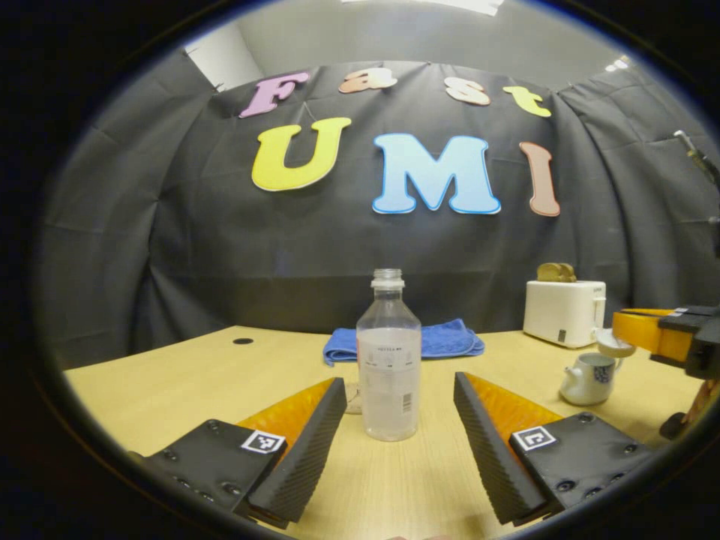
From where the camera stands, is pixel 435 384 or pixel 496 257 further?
pixel 496 257

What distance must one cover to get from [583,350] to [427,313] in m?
0.45

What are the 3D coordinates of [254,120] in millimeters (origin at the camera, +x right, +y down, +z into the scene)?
(-494, -736, 781)

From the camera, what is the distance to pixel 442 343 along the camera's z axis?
49.5 cm

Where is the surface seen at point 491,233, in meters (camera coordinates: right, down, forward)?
(0.391, -0.127, 0.632)

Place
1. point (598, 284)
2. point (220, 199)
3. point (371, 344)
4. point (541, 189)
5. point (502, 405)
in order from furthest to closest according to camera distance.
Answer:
point (220, 199) → point (541, 189) → point (598, 284) → point (371, 344) → point (502, 405)

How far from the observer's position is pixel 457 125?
2.169 feet

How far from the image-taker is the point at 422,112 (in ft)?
2.24

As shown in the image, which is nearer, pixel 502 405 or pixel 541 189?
pixel 502 405

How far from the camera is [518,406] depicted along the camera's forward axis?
8.0 cm

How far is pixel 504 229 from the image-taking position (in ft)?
2.06

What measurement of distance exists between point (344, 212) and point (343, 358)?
1.510 feet

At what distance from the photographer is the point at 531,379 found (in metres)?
0.29

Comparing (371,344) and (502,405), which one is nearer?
(502,405)

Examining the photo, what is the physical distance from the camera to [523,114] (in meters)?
0.63

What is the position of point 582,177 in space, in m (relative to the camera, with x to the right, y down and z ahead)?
(0.887, -0.451, 0.584)

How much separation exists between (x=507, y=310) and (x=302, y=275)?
637mm

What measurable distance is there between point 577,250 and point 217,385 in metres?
1.10

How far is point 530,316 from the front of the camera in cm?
53.9

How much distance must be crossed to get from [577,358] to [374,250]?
57.7 cm

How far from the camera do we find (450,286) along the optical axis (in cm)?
64.6

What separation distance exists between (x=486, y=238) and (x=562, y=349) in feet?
1.38

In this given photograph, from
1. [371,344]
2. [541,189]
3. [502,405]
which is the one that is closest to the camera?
[502,405]
